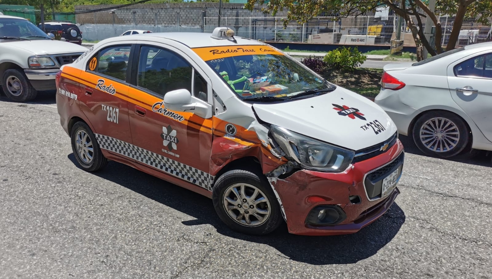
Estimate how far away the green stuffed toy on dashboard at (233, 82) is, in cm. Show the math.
Endpoints: (219, 73), (247, 79)
Physical span ~ 27.1 cm
Span in pixels = sqrt((247 - 219)**2 + (79 - 73)**2) = 29 px
Focal length ~ 390 px
Depth = focal length * physical span / span in pixels = 390 * 27.1 / 29 = 364.4 cm
